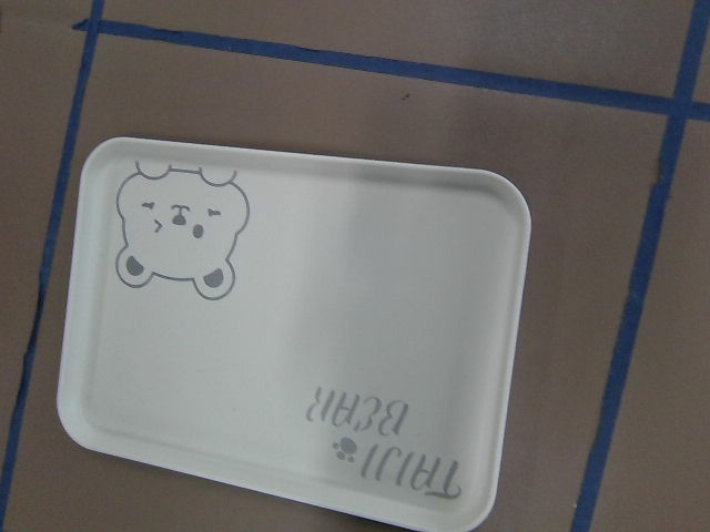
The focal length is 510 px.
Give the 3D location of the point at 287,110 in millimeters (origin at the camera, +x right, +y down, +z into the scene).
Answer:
(-47, -105, 349)

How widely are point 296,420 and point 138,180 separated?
0.670ft

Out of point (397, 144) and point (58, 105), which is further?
point (58, 105)

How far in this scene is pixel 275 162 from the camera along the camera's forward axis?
34.7cm

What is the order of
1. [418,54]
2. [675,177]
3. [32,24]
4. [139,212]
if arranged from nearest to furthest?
[675,177] < [418,54] < [139,212] < [32,24]

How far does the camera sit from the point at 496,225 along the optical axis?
1.037 feet

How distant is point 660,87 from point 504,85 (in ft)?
0.293

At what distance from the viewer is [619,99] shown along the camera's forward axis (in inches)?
12.03

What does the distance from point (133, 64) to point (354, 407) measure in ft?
0.955

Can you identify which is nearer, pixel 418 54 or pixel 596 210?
pixel 596 210

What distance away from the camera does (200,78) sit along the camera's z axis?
363 mm

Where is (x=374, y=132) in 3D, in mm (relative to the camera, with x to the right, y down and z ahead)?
(12, -87, 336)

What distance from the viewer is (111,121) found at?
37.7 centimetres

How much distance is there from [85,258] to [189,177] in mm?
98

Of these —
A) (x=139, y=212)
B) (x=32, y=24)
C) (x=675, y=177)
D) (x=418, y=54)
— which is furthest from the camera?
(x=32, y=24)

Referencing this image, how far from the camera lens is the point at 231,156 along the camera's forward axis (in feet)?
1.159

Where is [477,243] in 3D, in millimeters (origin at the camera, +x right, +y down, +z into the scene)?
(75, -13, 319)

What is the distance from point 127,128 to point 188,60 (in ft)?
0.219

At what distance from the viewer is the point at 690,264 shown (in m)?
0.296

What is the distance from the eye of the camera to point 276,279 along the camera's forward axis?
34.8 centimetres

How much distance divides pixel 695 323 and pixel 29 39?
1.651ft

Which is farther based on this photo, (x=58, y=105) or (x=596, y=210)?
(x=58, y=105)

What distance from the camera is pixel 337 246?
0.339 metres
